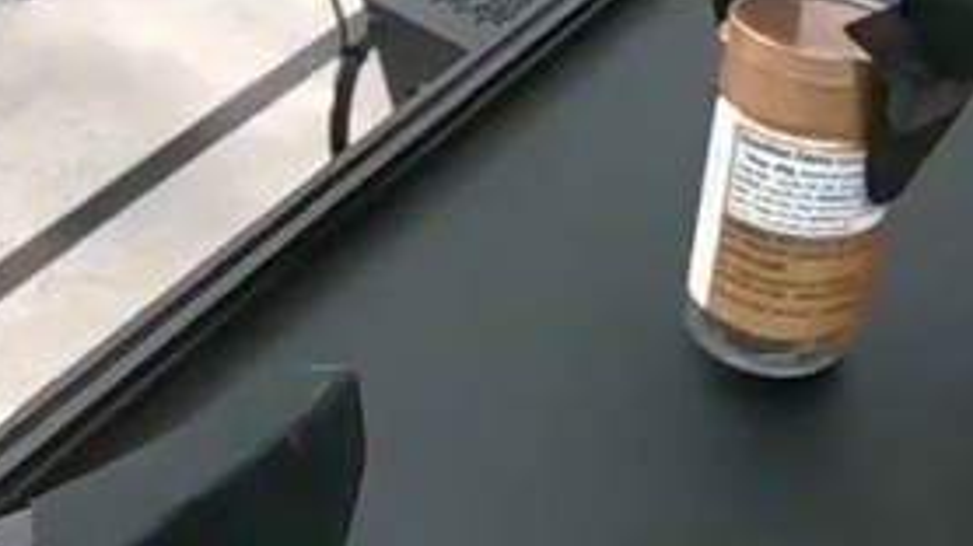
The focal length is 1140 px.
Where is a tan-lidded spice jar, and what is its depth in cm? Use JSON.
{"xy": [789, 229], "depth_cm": 33.5}
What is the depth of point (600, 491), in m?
0.359
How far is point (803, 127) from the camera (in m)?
0.318
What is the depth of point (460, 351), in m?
0.402
